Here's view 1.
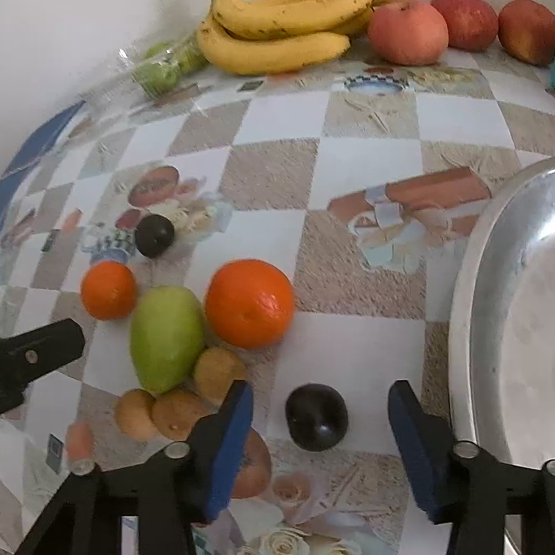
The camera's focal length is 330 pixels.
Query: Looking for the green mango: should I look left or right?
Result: Left.
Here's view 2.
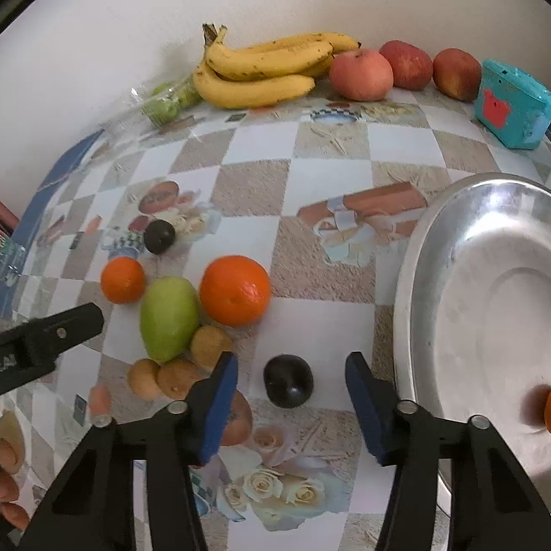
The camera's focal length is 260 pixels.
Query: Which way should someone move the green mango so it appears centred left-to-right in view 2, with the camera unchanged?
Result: Right.
